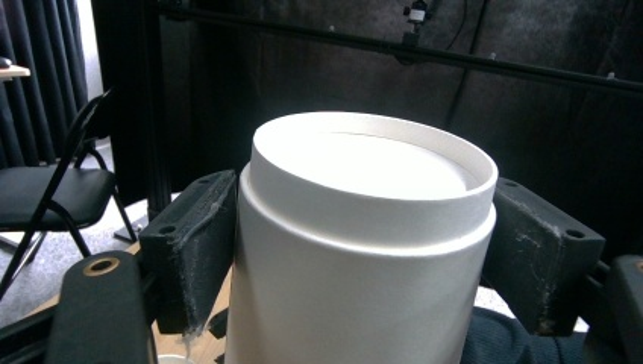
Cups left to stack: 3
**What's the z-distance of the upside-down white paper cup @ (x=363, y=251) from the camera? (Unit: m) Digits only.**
0.064

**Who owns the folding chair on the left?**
The photo can't tell me who owns the chair.

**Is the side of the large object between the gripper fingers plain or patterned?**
Plain, with no pattern

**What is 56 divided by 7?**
8

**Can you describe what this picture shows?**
A white cup-like object sits between two black gripper fingers, with a black chair and dark curtains in the background.

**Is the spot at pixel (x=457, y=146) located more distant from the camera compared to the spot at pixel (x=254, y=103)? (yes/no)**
no

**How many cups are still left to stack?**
3 cups

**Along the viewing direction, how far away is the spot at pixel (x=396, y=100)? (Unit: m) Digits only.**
1.190

